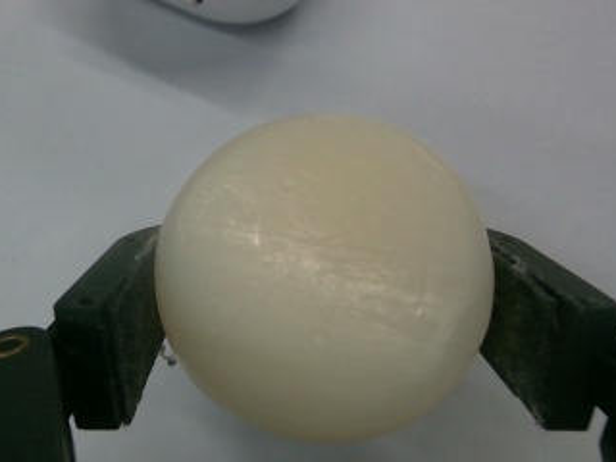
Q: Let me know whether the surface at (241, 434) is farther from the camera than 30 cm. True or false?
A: False.
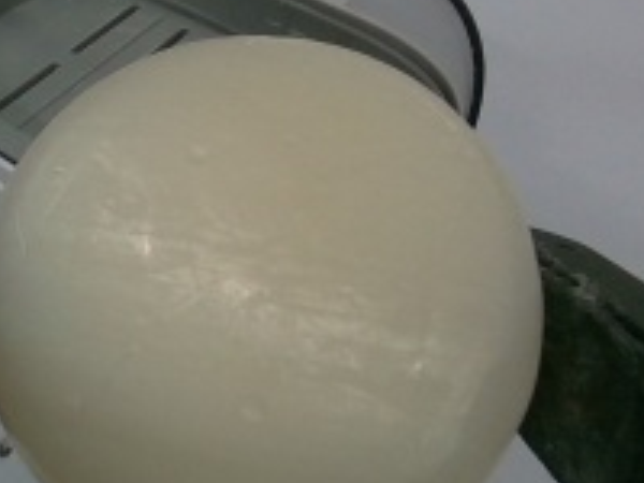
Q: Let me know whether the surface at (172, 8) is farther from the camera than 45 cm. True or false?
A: False.
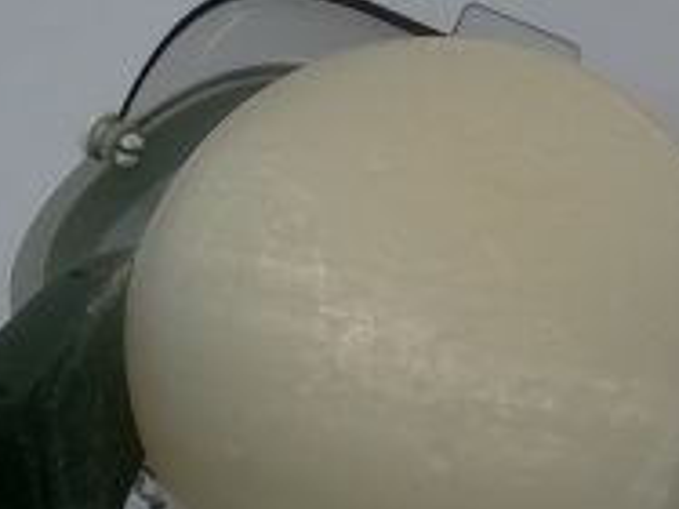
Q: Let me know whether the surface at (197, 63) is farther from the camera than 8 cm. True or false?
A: True.
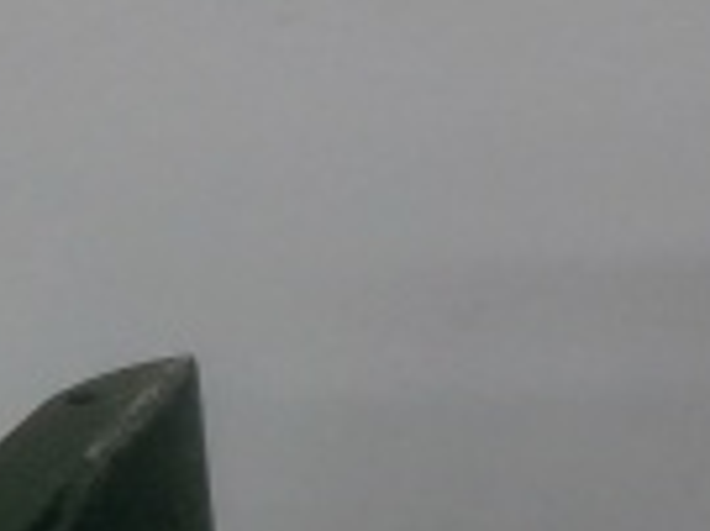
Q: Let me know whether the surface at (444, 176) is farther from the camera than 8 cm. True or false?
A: True.
